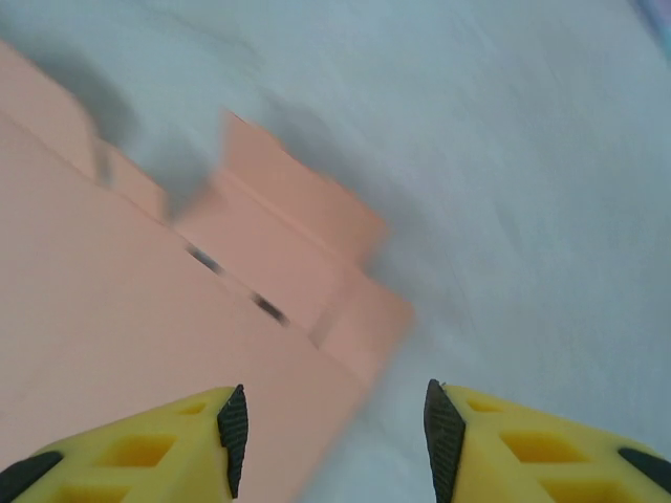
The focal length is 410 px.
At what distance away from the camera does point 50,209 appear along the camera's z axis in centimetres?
21.8

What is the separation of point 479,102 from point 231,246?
187mm

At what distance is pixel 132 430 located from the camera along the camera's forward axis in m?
0.070

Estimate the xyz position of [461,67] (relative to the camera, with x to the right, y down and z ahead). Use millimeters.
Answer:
(87, -123, 272)

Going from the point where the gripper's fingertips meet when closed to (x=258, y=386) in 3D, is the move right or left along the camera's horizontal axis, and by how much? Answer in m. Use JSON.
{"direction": "left", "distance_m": 0.041}

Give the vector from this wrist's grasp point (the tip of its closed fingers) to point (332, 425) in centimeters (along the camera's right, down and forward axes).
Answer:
(0.0, 6.2, 13.9)

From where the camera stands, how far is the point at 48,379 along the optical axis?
0.683 ft

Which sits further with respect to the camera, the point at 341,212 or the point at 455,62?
the point at 455,62

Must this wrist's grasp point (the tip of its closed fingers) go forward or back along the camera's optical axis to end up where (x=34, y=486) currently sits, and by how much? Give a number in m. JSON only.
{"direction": "back", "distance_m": 0.038}

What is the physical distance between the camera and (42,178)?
0.219m

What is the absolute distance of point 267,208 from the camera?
0.238m

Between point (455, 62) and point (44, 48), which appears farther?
point (455, 62)

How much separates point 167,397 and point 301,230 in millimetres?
116

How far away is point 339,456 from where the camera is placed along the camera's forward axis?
0.230 meters

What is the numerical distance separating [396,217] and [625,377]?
18.6cm

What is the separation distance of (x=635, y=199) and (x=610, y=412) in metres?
0.146

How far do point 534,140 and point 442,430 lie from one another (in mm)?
253

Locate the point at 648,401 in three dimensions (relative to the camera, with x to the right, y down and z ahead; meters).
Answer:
(0.210, 0.098, 0.269)

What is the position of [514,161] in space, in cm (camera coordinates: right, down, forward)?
(12.1, -6.0, 27.1)

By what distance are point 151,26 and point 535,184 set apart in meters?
0.258

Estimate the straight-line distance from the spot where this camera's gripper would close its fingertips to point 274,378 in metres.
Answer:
0.144

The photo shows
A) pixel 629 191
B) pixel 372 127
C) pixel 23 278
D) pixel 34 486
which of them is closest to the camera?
pixel 34 486

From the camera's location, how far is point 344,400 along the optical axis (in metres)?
0.234

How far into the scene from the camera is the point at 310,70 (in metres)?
0.253

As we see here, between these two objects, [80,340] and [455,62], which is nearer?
[80,340]

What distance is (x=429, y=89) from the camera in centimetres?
26.6

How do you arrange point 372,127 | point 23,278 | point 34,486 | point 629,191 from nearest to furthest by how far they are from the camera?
point 34,486
point 23,278
point 372,127
point 629,191
